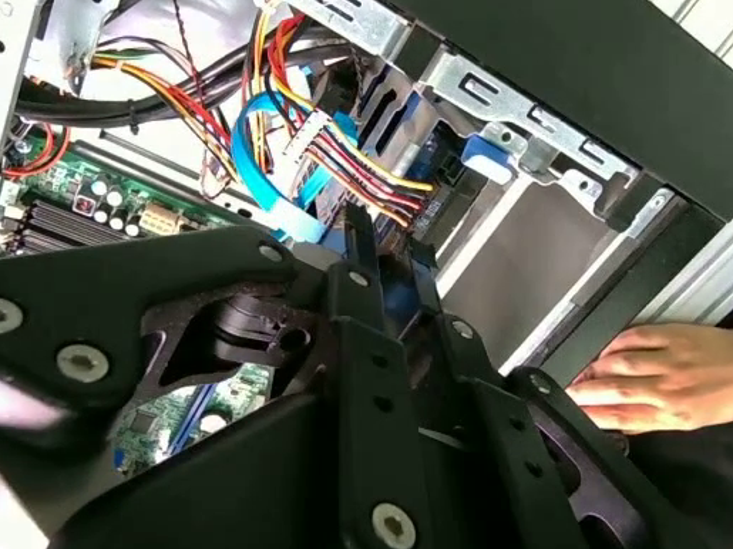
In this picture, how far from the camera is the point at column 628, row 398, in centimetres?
43.8 cm
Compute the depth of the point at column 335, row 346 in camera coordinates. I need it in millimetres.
95 mm
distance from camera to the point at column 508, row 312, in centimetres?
26.4 cm
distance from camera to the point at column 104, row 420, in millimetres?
65 mm
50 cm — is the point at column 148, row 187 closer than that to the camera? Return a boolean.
true
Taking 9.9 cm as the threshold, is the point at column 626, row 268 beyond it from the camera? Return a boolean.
true
